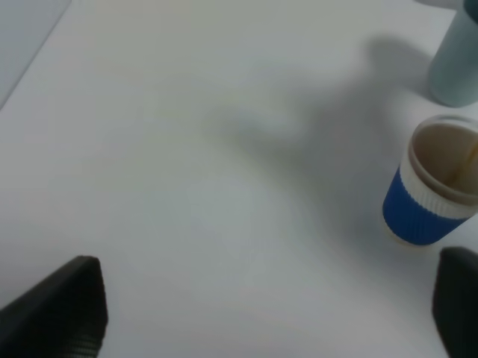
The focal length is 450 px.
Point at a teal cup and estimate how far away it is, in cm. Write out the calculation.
Location: (455, 63)
Edges: (452, 19), (452, 107)
Size in the image = 107 - 19 = 88 px
Real size ≈ 10.1 cm
Depth = focal length × real size / size in the image = 450 × 10.1 / 88 = 51.6 cm
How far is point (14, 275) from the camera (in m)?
0.413
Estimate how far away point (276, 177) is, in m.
0.479
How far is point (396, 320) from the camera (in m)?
0.394
